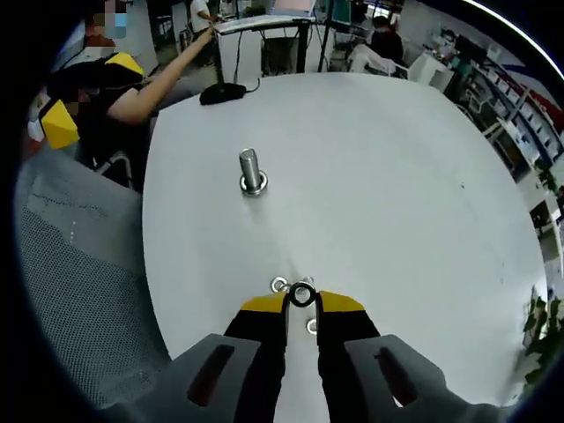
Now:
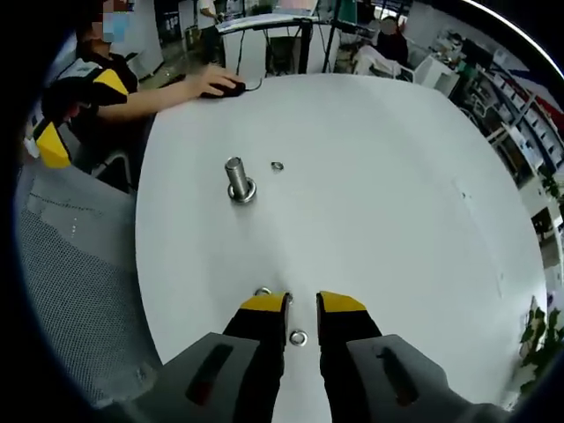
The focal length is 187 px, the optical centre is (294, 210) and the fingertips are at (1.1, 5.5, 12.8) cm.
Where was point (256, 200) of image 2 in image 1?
[266, 193]
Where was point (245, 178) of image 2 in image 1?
[258, 170]
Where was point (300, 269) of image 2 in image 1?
[307, 263]
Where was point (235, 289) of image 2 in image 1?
[245, 283]
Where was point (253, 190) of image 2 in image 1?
[264, 183]
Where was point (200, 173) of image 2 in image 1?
[208, 168]
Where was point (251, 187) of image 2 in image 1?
[262, 179]
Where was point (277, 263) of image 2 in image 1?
[287, 257]
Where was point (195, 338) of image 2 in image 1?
[196, 340]
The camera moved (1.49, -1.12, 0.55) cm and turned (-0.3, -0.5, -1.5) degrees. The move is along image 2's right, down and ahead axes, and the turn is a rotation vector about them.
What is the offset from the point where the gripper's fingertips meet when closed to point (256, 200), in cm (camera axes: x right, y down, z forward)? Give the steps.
Match in image 1: (266, 193)
Lens distortion: too large to triangulate
Estimated depth ~ 24.1 cm
Right of the camera ~ -5.1 cm
Down from the camera ~ -1.4 cm
Offset = (right, down, depth) - fingertips = (-5.1, -1.4, 24.1) - (1.1, 5.5, 12.8) = (-6.2, -6.9, 11.3) cm
Between the fingers? no
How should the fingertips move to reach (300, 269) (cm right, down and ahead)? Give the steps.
Match in image 1: (307, 263)
Lens distortion: too large to triangulate
Estimated depth ~ 20.4 cm
Right of the camera ~ 0.6 cm
Down from the camera ~ 6.6 cm
Offset = (right, down, depth) - fingertips = (0.6, 6.6, 20.4) - (1.1, 5.5, 12.8) = (-0.5, 1.1, 7.6) cm
Between the fingers? no
